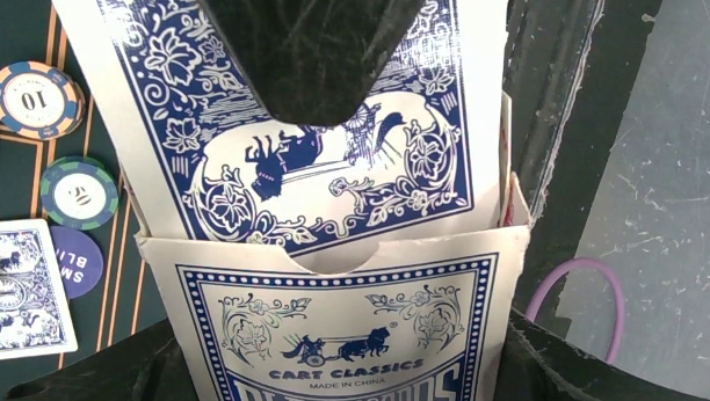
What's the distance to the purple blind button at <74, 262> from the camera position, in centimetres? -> ~30.8 centimetres
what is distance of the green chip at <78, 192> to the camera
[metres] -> ~0.290 metres
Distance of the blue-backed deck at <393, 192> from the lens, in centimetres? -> ~8.7 centimetres
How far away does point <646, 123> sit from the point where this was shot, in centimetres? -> ~36.6 centimetres
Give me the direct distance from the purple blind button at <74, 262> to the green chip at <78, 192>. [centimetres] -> ~4.7 centimetres
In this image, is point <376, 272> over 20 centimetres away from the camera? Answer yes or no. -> no
